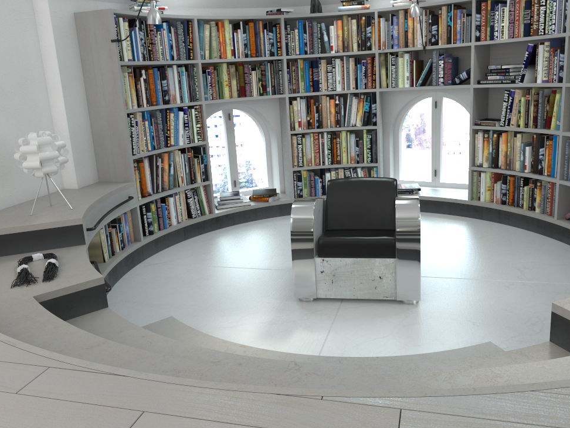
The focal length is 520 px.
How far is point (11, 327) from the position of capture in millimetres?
2207

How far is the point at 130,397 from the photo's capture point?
1.37 meters

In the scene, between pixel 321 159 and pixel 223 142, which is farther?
pixel 223 142

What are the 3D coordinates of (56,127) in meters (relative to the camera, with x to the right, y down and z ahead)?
(-1.80, -0.68, 4.07)

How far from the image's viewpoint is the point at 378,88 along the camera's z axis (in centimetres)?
526

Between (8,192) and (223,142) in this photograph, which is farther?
(223,142)

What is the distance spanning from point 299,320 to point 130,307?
47.1 inches

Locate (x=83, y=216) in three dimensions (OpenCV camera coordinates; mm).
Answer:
(-1282, 18, 3314)

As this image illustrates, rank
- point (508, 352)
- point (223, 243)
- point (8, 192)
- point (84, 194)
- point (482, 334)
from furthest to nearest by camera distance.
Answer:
1. point (223, 243)
2. point (84, 194)
3. point (8, 192)
4. point (482, 334)
5. point (508, 352)

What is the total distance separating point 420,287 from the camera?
329cm

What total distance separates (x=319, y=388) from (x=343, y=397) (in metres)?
0.35

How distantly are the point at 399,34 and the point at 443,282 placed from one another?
8.71 feet

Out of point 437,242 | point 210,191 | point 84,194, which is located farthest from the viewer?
point 210,191

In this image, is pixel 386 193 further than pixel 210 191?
No

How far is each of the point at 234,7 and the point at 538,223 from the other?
3575 mm

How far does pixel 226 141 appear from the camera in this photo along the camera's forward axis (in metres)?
13.9

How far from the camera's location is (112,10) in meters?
3.98

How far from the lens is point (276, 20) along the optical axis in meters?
5.29

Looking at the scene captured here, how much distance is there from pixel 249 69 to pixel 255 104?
46 centimetres

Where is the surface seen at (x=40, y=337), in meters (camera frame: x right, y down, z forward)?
(-0.98, 0.49, 2.10)

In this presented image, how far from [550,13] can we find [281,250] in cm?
290

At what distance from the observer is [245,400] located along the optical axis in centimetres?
132

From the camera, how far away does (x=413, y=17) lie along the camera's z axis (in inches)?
197
